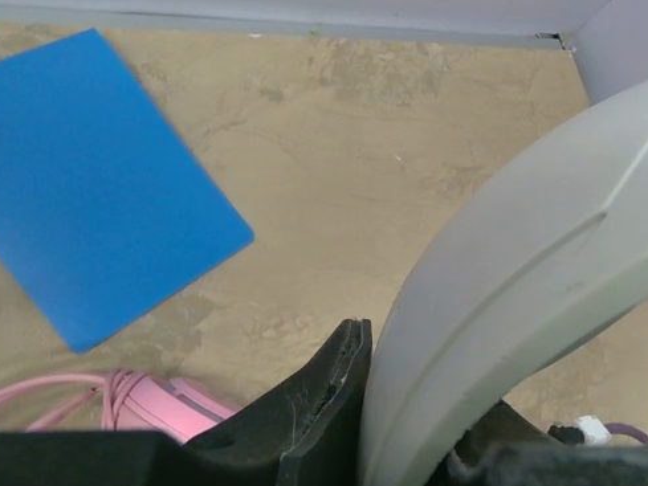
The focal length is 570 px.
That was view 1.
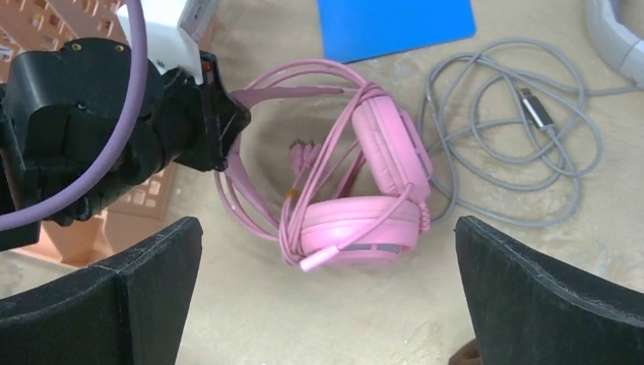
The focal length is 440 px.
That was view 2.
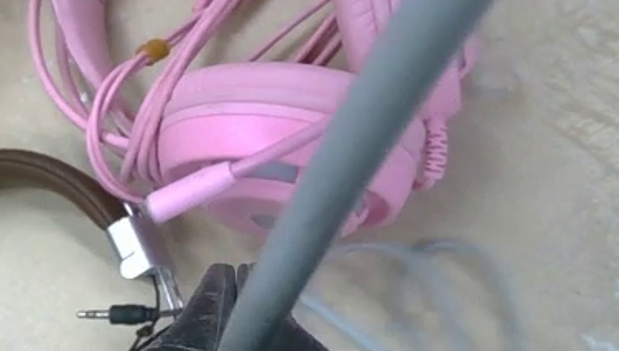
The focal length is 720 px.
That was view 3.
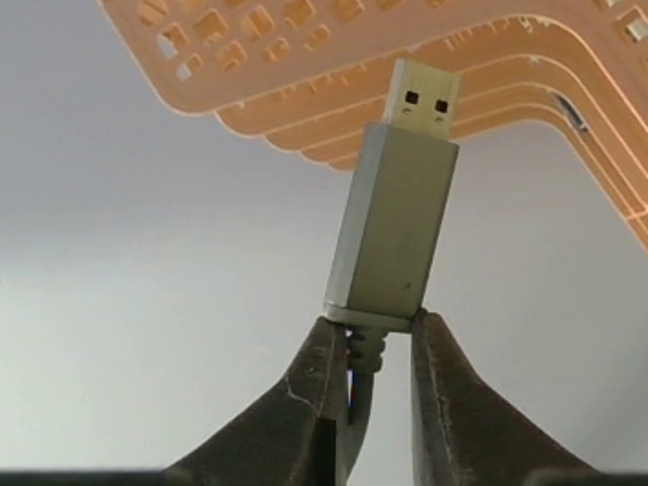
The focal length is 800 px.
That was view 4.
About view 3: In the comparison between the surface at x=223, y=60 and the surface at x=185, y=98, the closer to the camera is the surface at x=185, y=98.
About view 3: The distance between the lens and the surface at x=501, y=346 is 12.8 in.
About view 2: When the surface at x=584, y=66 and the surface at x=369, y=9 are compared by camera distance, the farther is the surface at x=369, y=9.
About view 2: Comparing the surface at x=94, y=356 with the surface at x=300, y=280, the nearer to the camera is the surface at x=94, y=356.
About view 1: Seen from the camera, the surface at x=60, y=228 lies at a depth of 18.5 in.
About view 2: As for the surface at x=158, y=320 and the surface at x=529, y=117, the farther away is the surface at x=529, y=117.
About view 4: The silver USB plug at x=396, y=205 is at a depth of 5.5 in.
